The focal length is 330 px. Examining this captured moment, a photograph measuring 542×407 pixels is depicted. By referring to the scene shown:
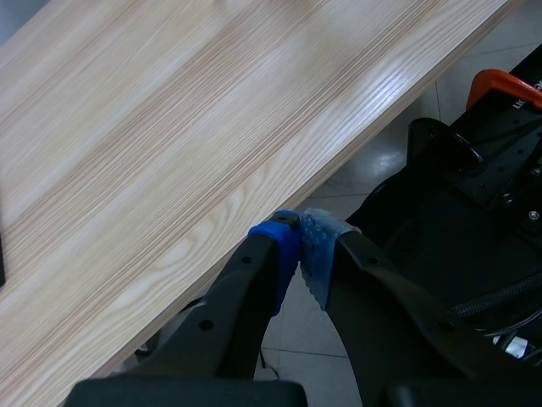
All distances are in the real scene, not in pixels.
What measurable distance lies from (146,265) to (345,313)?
19.5 cm

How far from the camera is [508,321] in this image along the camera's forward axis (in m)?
0.318

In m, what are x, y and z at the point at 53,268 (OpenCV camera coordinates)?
(-0.193, 0.051, 0.289)

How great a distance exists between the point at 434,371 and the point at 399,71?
8.74 inches

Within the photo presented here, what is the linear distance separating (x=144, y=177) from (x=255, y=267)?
0.234 meters

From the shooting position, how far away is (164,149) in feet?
0.962

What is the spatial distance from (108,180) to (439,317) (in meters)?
0.308

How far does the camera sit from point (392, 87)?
0.756ft

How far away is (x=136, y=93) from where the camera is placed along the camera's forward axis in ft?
1.132

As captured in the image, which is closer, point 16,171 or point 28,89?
point 16,171

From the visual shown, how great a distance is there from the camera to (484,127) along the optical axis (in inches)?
16.44

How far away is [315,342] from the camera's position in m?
0.884

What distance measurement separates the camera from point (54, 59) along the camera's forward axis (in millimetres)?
451

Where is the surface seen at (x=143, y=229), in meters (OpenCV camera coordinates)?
(-0.105, 0.015, 0.266)

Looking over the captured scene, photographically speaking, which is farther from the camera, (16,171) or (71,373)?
(16,171)

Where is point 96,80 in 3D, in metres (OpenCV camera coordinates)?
(-0.208, -0.152, 0.386)

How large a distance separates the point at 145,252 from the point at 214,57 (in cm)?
19.5

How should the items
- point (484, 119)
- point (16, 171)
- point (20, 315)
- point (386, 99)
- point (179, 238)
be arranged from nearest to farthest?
point (386, 99) < point (179, 238) < point (20, 315) < point (16, 171) < point (484, 119)

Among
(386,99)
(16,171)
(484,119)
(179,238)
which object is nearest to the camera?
(386,99)

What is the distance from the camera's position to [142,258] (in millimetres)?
255

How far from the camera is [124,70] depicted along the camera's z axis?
371 mm

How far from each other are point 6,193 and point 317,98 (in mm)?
356
